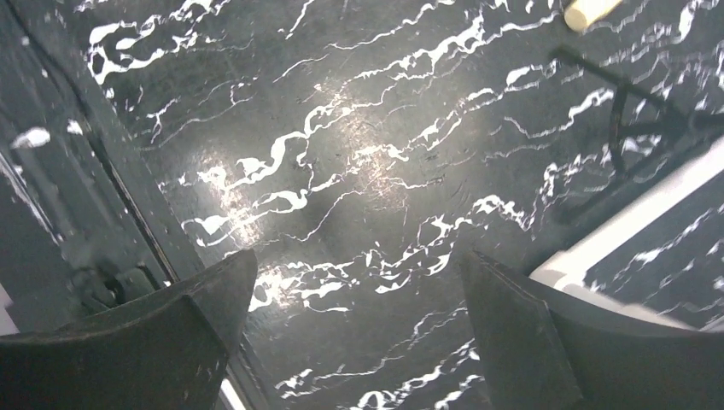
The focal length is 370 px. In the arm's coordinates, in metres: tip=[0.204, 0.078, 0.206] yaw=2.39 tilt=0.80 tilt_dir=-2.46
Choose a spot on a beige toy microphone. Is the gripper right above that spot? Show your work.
Beige toy microphone: pixel (586, 16)
Where the gripper would land: (328, 212)
Error right in the picture: about 0.233 m
Error up in the picture: about 0.177 m
Picture right, in the arm's axes = (cos(yaw), sin(yaw)) = (cos(2.39), sin(2.39)) = (-0.731, 0.683)
Picture up, in the arm's axes = (-sin(yaw), cos(yaw)) = (-0.683, -0.731)
Move = error right * picture right + error up * picture up = 0.233 * (-0.731, 0.683) + 0.177 * (-0.683, -0.731) = (-0.291, 0.030) m
New position = tip + move = (0.204, 0.078) + (-0.291, 0.030) = (-0.087, 0.108) m
Length of the move = sqrt((-0.291)^2 + 0.030^2) = 0.293 m
Lined up (within 0.02 m)? 0.293 >= 0.02, so no
